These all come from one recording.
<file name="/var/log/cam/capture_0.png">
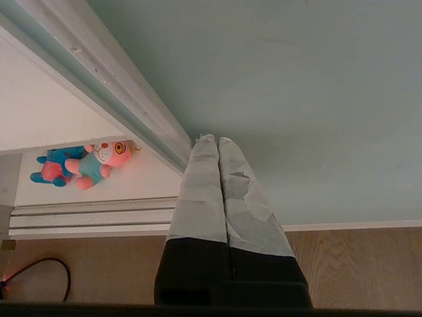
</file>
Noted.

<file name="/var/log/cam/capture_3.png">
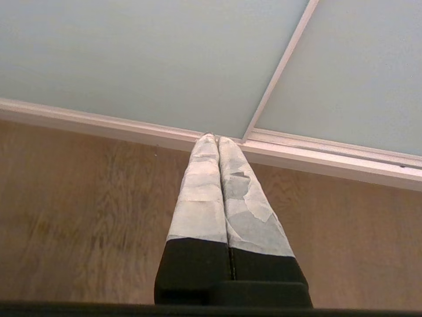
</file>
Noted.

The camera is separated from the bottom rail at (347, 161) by 790 millimetres.
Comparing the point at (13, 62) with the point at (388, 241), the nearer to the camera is the point at (13, 62).
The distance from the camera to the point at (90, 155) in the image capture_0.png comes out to 841 millimetres.
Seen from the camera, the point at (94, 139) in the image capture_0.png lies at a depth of 378 millimetres.
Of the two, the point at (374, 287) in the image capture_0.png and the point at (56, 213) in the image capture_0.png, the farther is the point at (56, 213) in the image capture_0.png.
